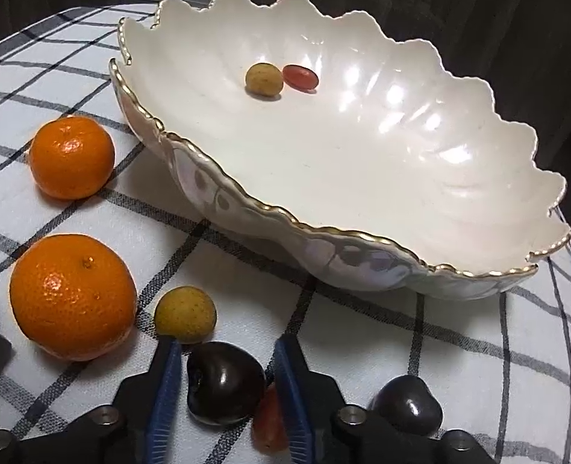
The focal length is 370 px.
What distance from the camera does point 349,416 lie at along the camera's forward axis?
0.077 m

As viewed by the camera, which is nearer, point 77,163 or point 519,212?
point 77,163

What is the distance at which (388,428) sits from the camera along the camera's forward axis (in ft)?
0.244

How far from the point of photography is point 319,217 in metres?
0.192

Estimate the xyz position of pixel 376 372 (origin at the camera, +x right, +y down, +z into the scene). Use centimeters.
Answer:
(4.1, 5.9, 14.9)

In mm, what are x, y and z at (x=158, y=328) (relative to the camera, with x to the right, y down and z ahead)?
(-45, 35, 126)

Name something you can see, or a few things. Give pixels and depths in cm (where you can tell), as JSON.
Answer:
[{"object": "dark cherry", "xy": [224, 392], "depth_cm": 10.6}, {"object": "small tan fruit", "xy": [264, 79], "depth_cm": 24.7}, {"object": "white scalloped bowl", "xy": [451, 264]}, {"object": "red grape tomato", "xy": [268, 418], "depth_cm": 11.3}]

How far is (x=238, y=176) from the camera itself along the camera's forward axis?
0.197 m

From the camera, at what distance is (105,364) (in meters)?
0.118

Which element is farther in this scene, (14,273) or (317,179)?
(317,179)

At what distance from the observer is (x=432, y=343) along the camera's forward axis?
166 millimetres

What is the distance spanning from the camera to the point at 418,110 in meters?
0.289

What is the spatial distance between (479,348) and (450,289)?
0.219 feet

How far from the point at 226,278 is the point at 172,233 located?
35 millimetres

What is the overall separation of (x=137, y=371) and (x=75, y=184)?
0.091 metres

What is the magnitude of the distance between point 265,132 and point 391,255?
154 mm

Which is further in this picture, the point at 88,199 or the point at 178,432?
the point at 88,199

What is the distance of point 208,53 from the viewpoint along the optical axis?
0.808 feet
